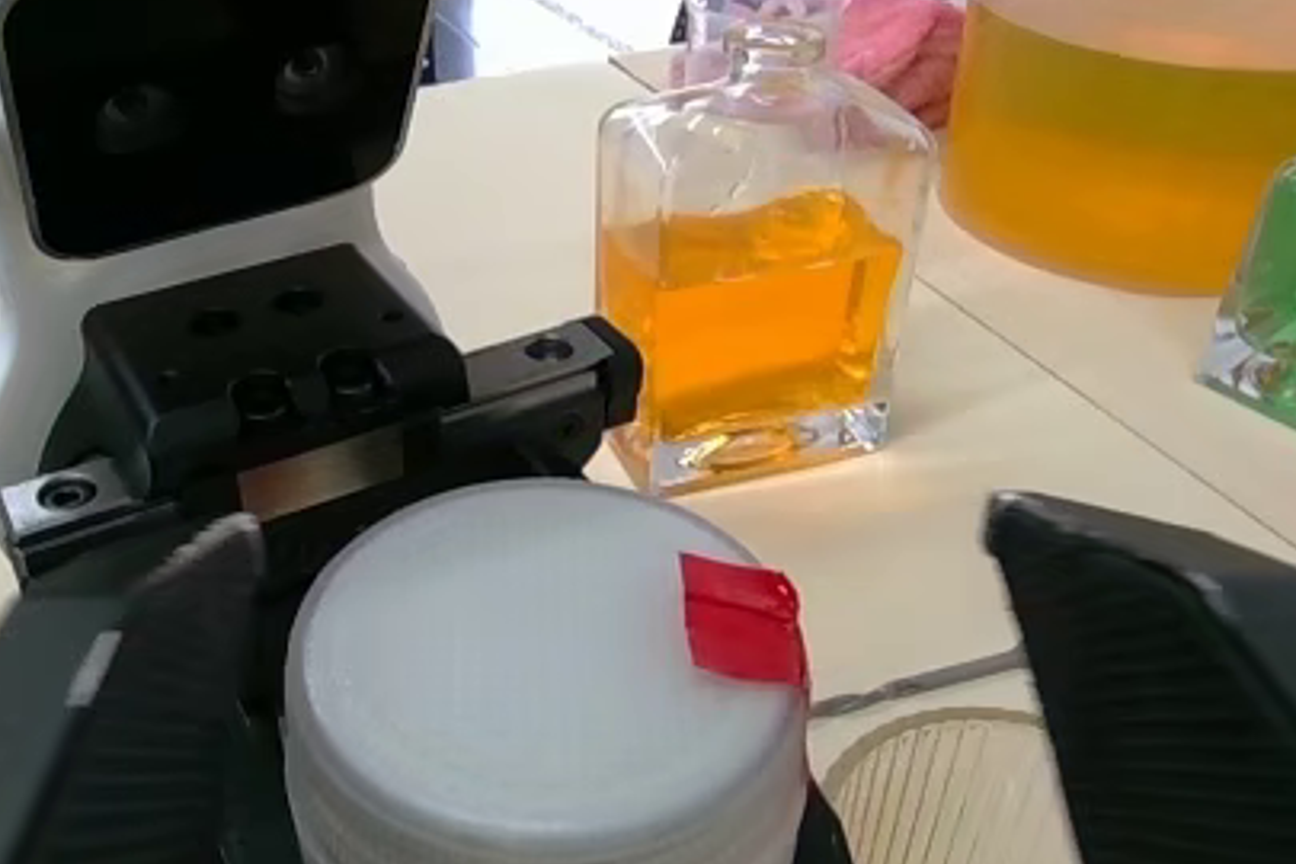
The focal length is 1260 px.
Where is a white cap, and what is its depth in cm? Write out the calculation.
Position in the image: (545, 814)
Opposite edges: (289, 755), (804, 755)
Apparent size = 804 - 289 = 515 px
True size ≈ 3.9 cm
Distance = focal length * true size / apparent size = 1260 * 3.9 / 515 = 9.5 cm
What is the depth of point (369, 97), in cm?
12.9
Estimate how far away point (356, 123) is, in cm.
13.2
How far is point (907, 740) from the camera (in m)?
0.229
